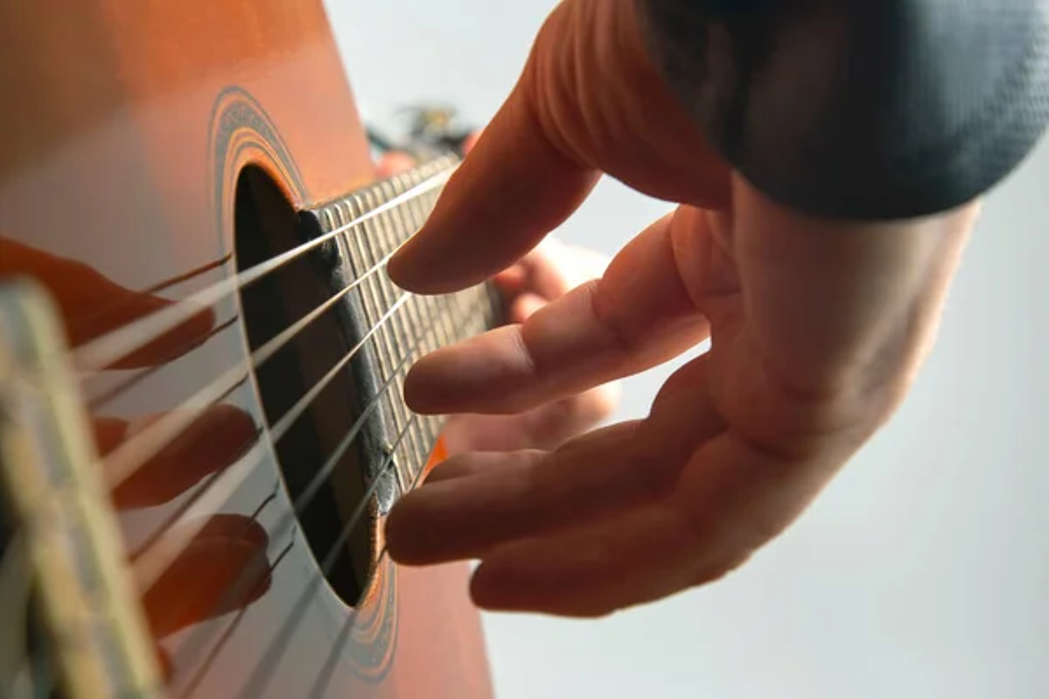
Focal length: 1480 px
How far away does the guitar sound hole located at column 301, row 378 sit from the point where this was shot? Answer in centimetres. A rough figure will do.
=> Close to 33 cm.
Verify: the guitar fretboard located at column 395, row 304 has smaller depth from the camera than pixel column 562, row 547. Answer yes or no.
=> No.
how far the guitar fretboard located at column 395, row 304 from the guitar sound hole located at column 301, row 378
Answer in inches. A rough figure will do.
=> Around 1 in.
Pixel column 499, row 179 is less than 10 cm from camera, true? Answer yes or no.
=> No.
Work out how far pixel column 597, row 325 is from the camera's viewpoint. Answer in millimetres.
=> Depth: 285 mm.
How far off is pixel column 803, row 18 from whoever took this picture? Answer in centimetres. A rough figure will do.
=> Its depth is about 19 cm.
